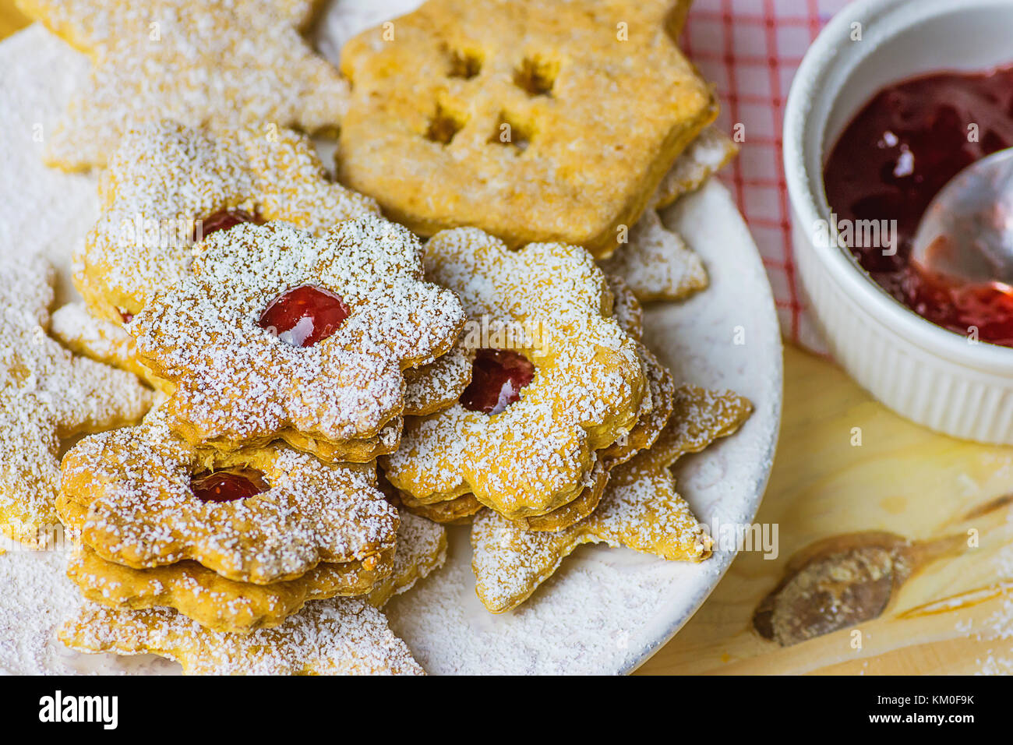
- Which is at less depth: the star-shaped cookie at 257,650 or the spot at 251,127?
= star-shaped cookie at 257,650
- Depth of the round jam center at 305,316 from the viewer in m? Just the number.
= 0.291
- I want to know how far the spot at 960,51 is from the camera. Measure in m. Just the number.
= 0.359
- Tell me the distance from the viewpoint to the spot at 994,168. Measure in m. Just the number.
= 0.343
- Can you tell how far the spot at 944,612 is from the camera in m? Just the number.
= 0.338
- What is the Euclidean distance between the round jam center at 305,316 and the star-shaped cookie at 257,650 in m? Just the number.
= 0.059
